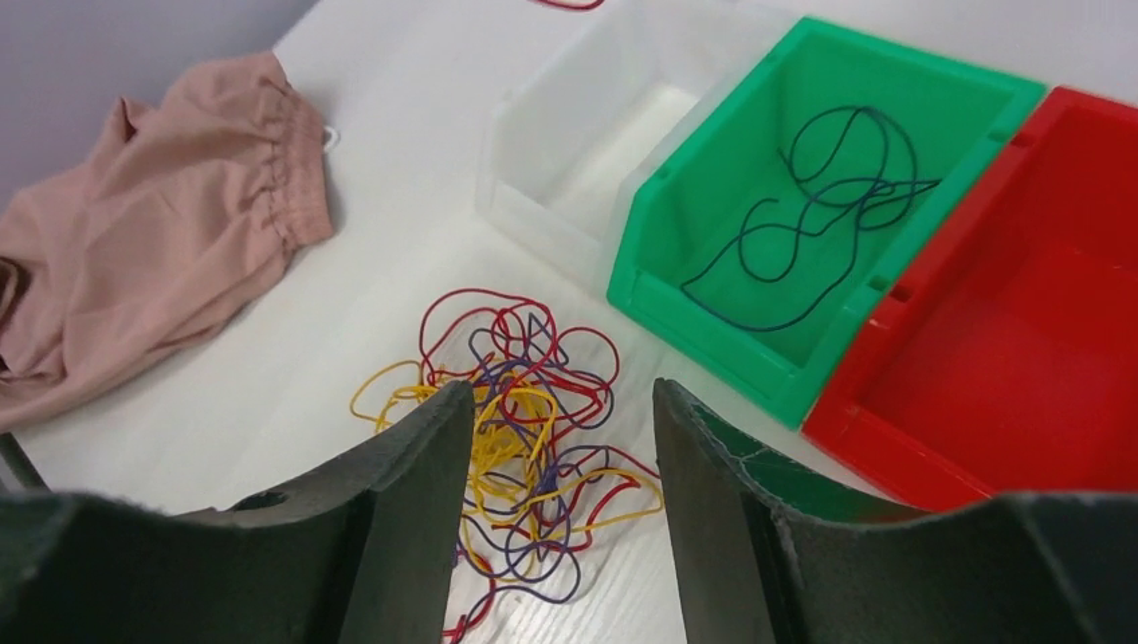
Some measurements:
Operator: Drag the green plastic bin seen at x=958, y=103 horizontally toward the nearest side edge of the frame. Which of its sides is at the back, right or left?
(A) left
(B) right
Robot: A
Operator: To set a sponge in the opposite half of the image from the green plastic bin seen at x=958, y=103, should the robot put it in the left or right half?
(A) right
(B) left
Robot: B
